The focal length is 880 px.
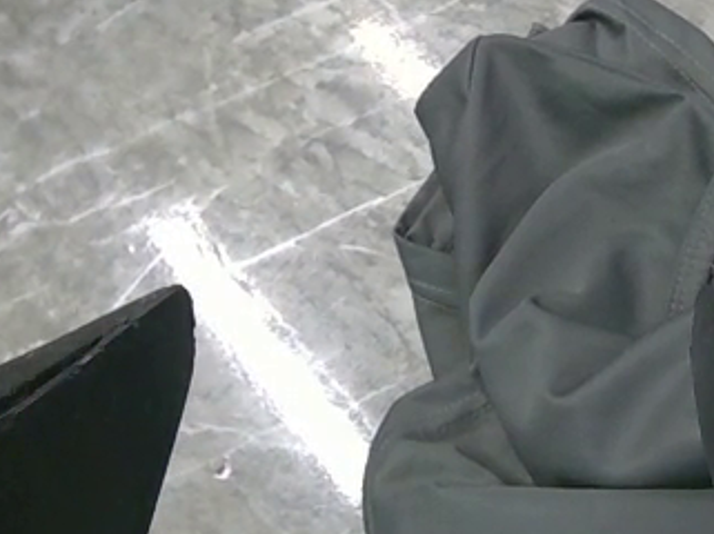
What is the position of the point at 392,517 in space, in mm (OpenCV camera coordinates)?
(13, 83, 300)

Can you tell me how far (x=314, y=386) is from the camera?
0.363m

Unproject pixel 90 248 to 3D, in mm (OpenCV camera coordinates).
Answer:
(-120, -9, 417)

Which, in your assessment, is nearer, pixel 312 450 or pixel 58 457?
pixel 58 457

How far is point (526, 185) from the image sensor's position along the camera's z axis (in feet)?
1.059

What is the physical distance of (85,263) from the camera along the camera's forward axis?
0.415m

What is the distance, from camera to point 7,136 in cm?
44.9

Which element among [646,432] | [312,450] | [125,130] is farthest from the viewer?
[125,130]

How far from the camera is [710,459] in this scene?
5.22 inches

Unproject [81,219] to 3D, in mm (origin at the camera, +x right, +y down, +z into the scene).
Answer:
(-126, -23, 422)

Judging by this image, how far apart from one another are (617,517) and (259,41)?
266 mm

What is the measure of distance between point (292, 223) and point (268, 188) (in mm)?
21

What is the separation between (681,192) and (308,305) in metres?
0.159

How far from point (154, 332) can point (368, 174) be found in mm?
247

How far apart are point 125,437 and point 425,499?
0.182 metres

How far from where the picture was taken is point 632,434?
0.869 ft

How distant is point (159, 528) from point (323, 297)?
0.113m

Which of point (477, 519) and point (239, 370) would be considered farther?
point (239, 370)

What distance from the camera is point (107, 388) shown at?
12.2 centimetres

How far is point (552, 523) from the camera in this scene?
273mm

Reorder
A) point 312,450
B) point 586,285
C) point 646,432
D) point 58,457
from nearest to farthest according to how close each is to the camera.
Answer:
point 58,457 → point 646,432 → point 586,285 → point 312,450

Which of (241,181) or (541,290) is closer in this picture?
(541,290)

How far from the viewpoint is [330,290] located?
0.370 meters
